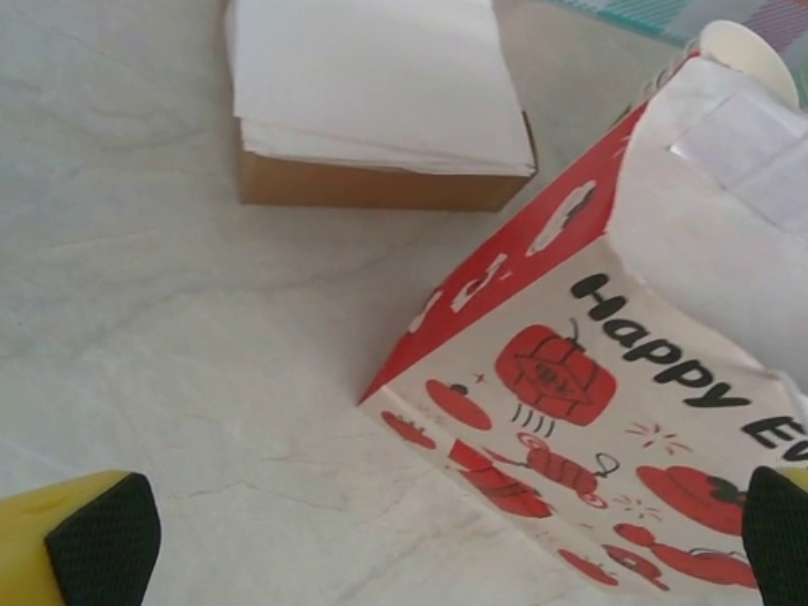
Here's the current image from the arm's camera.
(1) Horizontal direction for moving the napkin box @ <269, 181> to the bag @ <595, 414>? (left/right)
Solution: Right
(2) If the bag @ <595, 414> were slid to the napkin box @ <269, 181>, which way would it move in the image, down or up?
Solution: Up
(3) To reach where the napkin box @ <269, 181> sits, must the bag @ <595, 414> move closer to the camera or farther from the camera?
Solution: Farther
